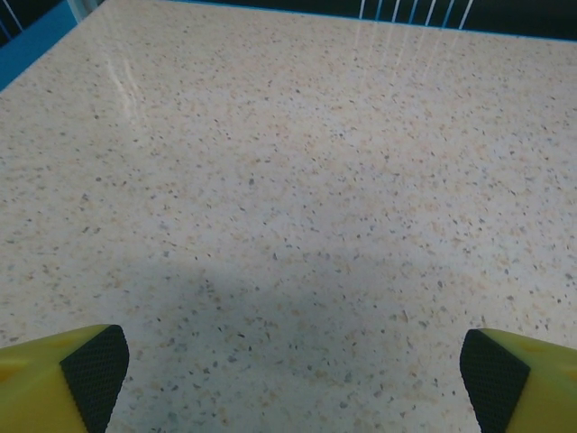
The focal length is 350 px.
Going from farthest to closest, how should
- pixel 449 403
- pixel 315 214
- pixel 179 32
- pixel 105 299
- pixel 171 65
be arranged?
pixel 179 32 > pixel 171 65 > pixel 315 214 > pixel 105 299 > pixel 449 403

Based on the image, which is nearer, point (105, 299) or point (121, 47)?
point (105, 299)

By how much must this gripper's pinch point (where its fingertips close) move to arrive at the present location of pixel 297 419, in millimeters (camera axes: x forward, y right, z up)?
(55, 2, -52)

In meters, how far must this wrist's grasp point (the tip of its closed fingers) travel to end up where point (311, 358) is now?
0.078

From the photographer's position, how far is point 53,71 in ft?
1.002

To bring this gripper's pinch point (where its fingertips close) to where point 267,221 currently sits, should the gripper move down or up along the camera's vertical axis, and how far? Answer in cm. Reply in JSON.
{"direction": "up", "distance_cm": 3.1}

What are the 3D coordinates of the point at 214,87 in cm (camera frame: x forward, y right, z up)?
(29.5, -6.3, 10.9)

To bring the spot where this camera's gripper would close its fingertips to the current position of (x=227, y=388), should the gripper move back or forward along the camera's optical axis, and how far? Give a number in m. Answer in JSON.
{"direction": "forward", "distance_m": 0.062}

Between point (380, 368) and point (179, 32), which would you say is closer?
point (380, 368)

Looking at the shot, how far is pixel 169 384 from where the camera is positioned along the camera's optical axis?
155mm

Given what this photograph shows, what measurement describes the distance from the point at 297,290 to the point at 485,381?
0.111 metres

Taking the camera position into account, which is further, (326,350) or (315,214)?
(315,214)

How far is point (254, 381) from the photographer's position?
157 millimetres

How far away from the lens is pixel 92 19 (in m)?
0.366

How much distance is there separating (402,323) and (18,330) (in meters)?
0.188

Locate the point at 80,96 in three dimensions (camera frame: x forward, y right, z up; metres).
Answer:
(0.284, -0.170, 0.098)

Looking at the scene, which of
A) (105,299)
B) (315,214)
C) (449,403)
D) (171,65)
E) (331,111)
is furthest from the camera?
(171,65)

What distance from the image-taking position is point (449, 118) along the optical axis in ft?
0.902

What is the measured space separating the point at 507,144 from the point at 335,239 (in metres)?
0.159

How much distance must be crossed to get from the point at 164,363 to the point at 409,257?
0.138m

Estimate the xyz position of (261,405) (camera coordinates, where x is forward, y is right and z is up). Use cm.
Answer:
(15.1, -1.2, -8.2)

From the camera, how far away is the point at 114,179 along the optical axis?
0.229 metres

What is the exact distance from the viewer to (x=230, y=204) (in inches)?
8.61

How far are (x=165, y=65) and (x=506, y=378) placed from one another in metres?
0.334

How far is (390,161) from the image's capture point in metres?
0.244

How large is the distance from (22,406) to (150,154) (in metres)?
0.206

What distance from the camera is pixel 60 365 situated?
0.069m
